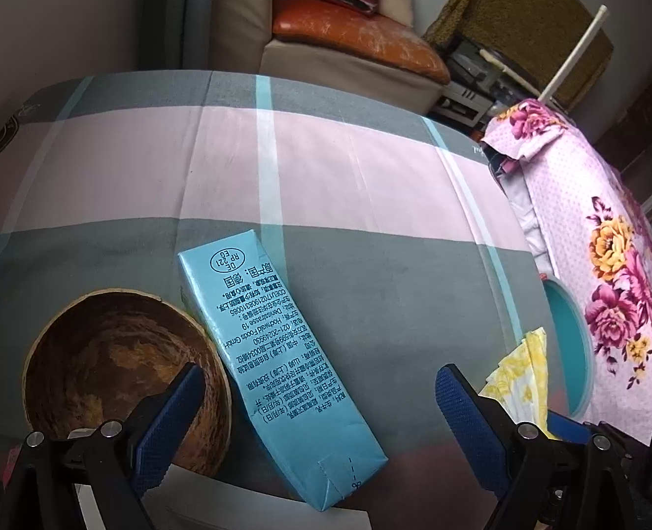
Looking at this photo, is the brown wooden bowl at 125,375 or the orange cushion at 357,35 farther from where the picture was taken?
the orange cushion
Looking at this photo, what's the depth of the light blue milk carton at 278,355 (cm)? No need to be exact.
approximately 11 cm
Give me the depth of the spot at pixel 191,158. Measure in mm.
approximately 203 mm
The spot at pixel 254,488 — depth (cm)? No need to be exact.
approximately 12 cm
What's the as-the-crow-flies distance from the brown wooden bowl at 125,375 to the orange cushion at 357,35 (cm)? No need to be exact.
approximately 99 cm
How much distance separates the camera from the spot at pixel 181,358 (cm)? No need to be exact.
approximately 13 cm
